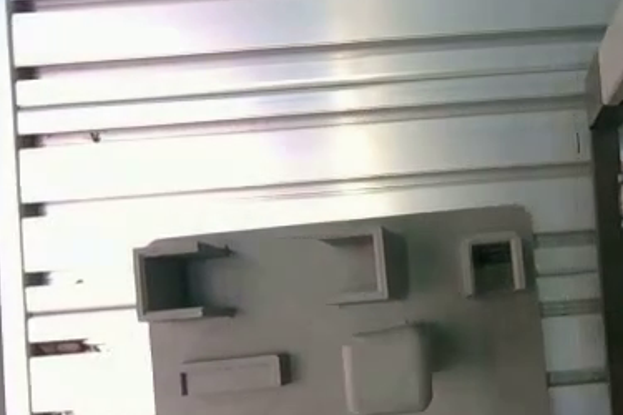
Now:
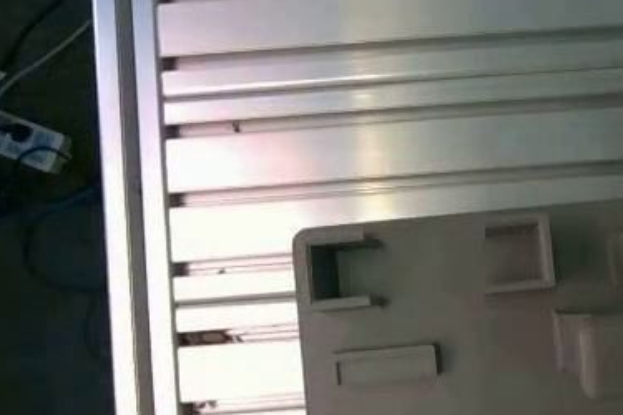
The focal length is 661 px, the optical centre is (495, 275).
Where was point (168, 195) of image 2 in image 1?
[22, 204]
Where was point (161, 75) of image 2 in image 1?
[16, 85]
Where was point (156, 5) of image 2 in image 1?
[11, 15]
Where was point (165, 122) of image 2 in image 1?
[19, 131]
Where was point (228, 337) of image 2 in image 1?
[85, 347]
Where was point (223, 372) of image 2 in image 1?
[80, 382]
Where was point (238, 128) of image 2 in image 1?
[97, 138]
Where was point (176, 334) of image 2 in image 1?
[30, 344]
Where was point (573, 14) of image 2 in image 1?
[430, 23]
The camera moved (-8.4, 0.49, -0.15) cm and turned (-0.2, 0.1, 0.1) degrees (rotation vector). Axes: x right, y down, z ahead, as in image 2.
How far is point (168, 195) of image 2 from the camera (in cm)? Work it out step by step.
In image 1: (22, 204)
Lens distortion: too large to triangulate
Depth by eye ≈ 37.6 cm
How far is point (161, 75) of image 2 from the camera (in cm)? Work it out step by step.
In image 1: (16, 85)
Lens distortion: too large to triangulate
Depth by eye ≈ 37.6 cm
